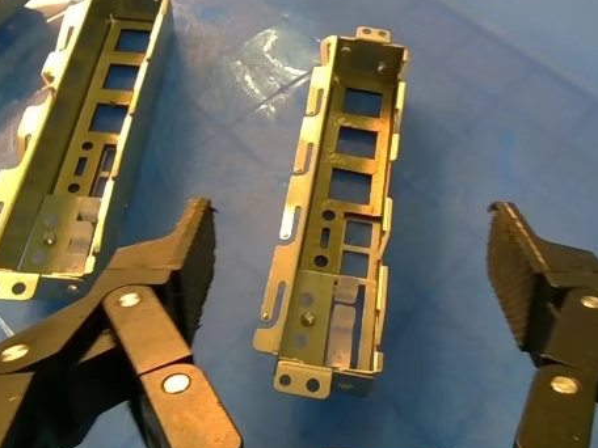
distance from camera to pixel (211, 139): 240 mm.
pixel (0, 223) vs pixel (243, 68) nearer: Pixel (0, 223).
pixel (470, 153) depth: 243 mm.
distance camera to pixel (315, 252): 206 mm.
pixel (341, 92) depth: 245 mm.
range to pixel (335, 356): 183 mm.
